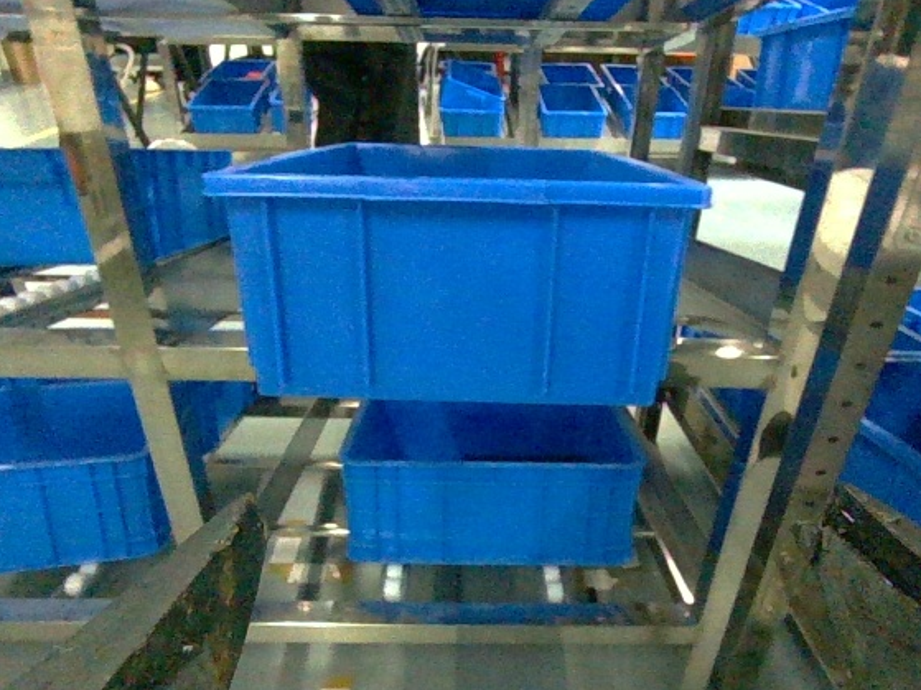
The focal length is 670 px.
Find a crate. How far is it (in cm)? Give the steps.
Location: (455, 484)
Opposite edges: (344, 481), (636, 488)
Apparent size = sqrt((636 - 344)^2 + (488 - 481)^2) = 292 px
True size: about 40.2 cm
Depth = focal length * true size / apparent size = 670 * 40.2 / 292 = 92.2 cm
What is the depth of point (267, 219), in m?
0.461
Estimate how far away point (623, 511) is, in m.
0.944
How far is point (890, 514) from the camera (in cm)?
8.7
